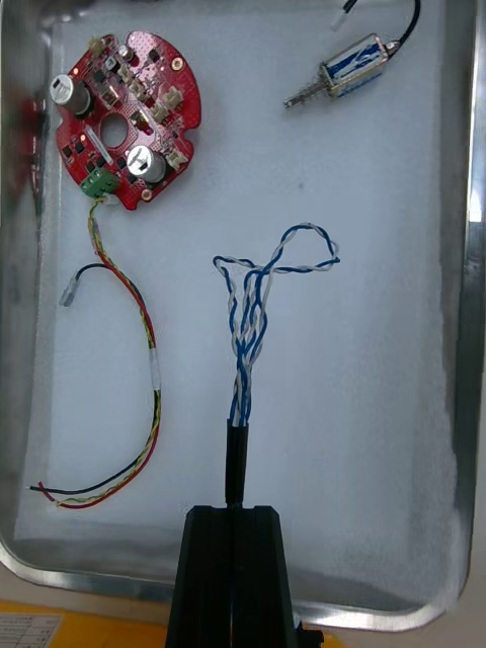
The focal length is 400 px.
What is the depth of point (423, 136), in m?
0.207
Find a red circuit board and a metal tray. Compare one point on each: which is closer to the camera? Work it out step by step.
Red circuit board: at (167, 68), depth ≈ 20.9 cm
Metal tray: at (34, 198), depth ≈ 23.5 cm
Compare the depths: 20.9 < 23.5
Closer: red circuit board
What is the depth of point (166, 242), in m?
0.229
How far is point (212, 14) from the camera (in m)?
0.221
